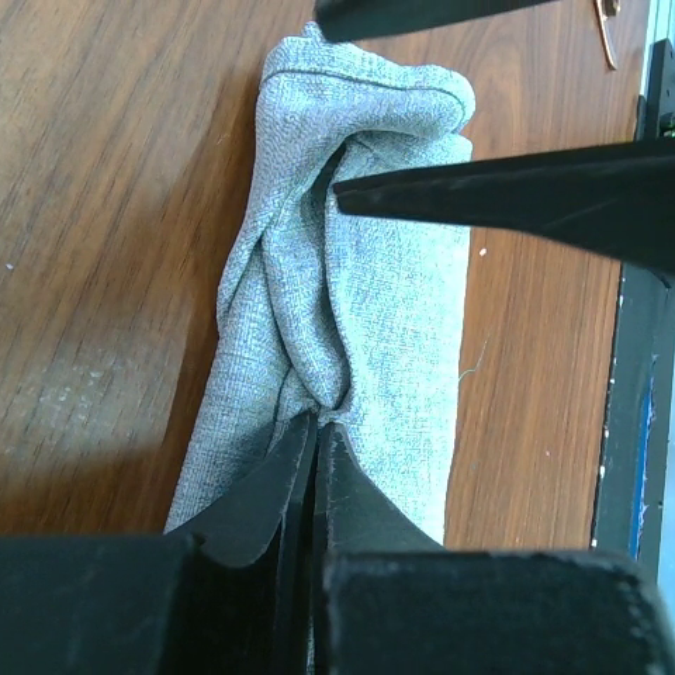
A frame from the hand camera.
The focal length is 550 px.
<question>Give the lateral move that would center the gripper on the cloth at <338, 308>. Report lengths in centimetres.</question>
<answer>right by 0.5cm</answer>
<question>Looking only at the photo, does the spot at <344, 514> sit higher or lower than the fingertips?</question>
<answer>lower</answer>
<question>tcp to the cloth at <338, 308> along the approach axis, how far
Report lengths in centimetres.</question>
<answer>about 2.1cm</answer>
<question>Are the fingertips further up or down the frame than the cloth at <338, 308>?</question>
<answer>down</answer>
